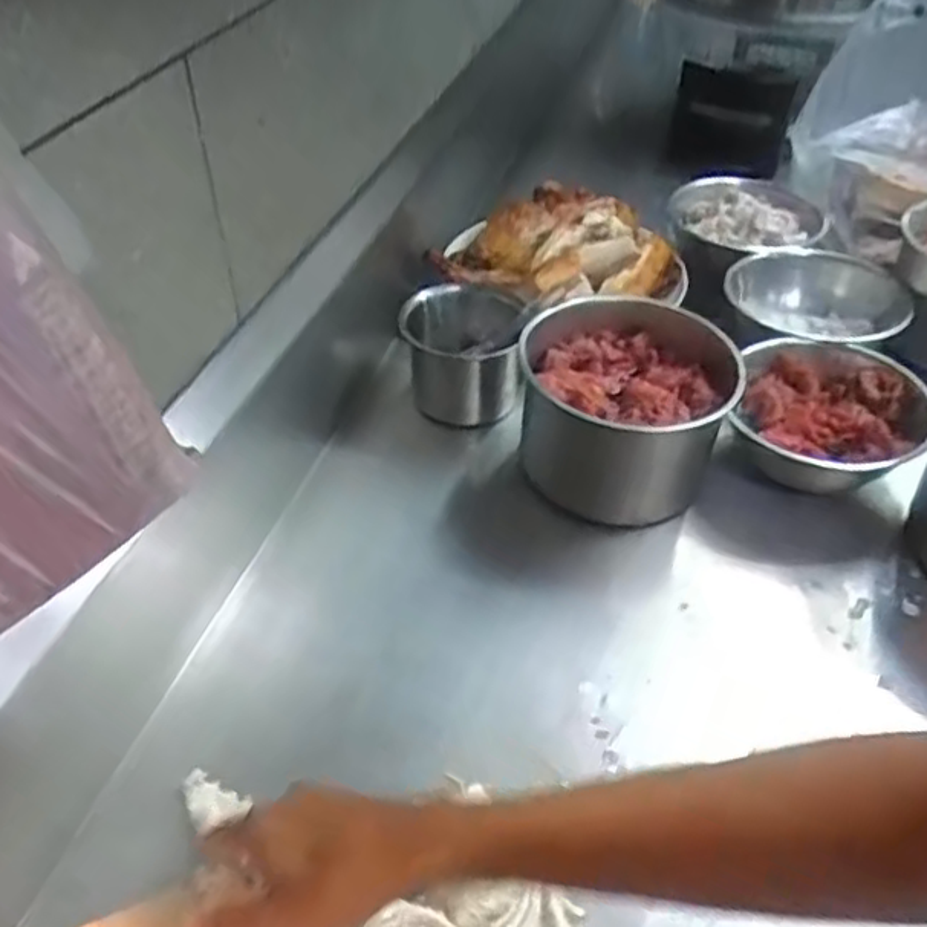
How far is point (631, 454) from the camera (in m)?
0.664
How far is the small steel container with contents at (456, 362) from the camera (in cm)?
80.5
